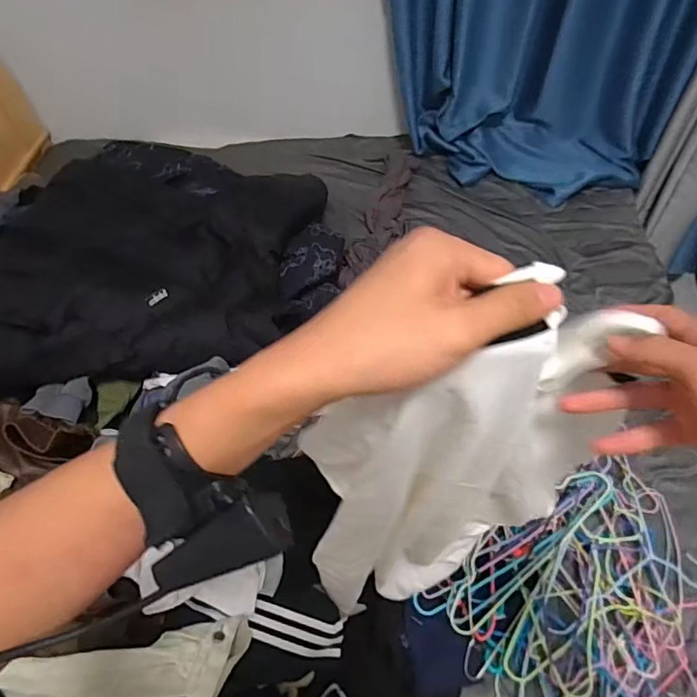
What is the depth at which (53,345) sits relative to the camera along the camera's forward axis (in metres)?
0.898

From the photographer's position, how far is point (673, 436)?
35.1 centimetres

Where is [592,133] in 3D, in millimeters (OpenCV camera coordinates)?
(754, -673, 1588)

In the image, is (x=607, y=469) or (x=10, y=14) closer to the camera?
(x=607, y=469)

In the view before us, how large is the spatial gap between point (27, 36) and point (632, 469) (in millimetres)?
2088

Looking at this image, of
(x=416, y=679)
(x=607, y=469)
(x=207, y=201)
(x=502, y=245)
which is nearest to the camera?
(x=416, y=679)

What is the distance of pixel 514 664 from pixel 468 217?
3.674 feet

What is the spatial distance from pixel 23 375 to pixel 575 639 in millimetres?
1077

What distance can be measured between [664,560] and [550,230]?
868mm

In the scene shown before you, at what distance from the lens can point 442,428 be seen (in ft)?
1.064

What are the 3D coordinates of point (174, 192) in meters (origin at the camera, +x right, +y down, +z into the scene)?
(-0.471, -0.422, 1.318)

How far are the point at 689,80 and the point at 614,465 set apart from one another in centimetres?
108.8

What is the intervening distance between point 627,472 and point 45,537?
111.2cm

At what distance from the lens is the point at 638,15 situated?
1327 mm

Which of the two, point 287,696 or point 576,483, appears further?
point 576,483

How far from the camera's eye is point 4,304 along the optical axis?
0.902 metres

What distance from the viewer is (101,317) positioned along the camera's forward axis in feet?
2.939

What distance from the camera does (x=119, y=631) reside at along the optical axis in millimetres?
720

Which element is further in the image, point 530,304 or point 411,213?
point 411,213

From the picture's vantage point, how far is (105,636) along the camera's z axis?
0.717 m

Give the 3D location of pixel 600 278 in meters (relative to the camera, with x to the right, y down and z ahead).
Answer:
(0.654, -0.188, 1.357)

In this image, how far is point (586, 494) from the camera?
101.3 cm

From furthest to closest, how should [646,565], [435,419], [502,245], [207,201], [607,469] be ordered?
[502,245] → [207,201] → [607,469] → [646,565] → [435,419]
